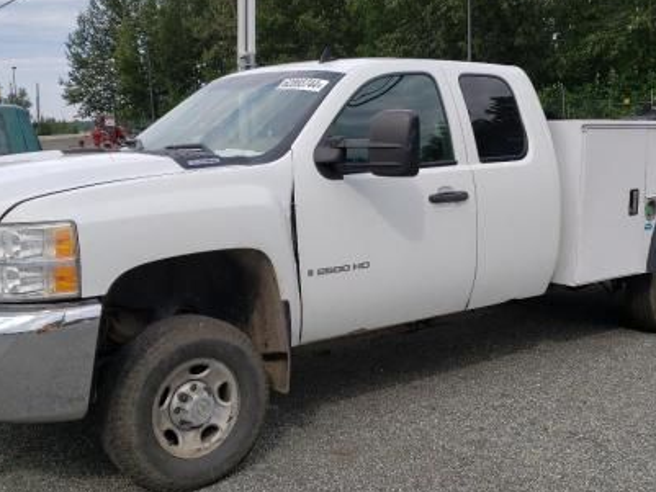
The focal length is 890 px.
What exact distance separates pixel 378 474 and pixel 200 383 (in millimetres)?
924

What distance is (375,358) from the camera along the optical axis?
5964 millimetres

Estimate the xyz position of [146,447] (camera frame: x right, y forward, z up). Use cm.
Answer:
(-76, 371, -85)

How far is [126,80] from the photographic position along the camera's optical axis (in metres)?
69.4

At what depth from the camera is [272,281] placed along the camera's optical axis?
417 centimetres

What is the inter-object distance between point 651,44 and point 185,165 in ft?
144

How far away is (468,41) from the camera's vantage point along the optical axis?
4080 centimetres

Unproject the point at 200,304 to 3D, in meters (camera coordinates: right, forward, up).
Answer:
(-0.62, 4.31, -0.29)

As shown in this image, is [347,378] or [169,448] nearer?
[169,448]

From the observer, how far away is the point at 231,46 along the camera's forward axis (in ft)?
177

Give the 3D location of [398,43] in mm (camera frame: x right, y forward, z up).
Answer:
(3618, 45838, 10423)

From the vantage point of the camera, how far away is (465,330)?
664 centimetres

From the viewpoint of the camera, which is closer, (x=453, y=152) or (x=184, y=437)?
(x=184, y=437)

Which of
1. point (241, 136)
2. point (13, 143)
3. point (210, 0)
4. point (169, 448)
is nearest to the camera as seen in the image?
point (169, 448)

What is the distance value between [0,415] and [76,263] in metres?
0.67

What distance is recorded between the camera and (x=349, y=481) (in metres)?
3.99

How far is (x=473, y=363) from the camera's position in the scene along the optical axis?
5.80 meters

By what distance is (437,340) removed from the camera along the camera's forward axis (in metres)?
6.39

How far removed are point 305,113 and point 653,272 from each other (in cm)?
306

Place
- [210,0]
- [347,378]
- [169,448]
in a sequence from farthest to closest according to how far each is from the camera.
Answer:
[210,0], [347,378], [169,448]

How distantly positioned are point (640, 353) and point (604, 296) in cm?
165

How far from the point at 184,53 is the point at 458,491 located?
63138 millimetres
